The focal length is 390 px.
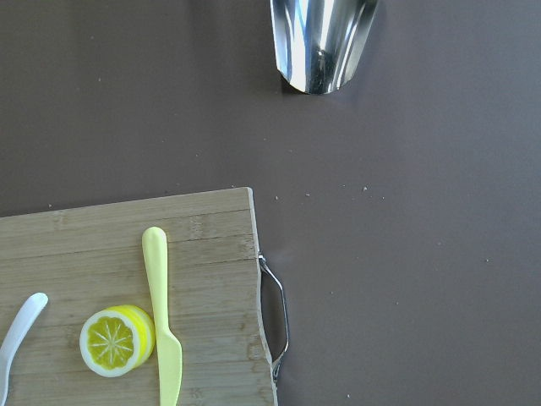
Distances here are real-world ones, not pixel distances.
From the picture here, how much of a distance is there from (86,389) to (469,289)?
363 mm

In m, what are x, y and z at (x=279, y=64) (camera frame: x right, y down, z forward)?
(0.007, -0.120, 0.342)

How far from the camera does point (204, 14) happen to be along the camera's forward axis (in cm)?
37.3

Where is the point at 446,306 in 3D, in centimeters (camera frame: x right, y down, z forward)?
(15.4, 9.2, 34.5)

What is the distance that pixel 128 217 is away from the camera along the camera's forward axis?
0.363 m

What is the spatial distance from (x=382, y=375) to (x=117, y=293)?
0.254m

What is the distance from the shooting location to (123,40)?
0.382 m

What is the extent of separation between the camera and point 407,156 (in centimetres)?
34.9

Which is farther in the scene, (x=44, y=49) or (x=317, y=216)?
(x=44, y=49)

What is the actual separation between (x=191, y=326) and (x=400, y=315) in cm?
18.8

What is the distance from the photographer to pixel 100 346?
0.345m

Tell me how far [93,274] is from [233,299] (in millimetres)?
135

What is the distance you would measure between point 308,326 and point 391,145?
0.181 metres

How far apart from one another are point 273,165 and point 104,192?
16.9 cm

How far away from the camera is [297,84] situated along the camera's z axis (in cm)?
34.9

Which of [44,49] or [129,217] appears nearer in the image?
[129,217]

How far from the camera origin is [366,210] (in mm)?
353

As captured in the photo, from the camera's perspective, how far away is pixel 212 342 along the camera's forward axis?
13.92 inches

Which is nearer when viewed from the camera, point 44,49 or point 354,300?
point 354,300

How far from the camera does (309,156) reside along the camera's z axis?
0.360 metres

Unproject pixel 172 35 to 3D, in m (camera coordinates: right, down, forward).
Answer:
(-0.096, -0.161, 0.376)
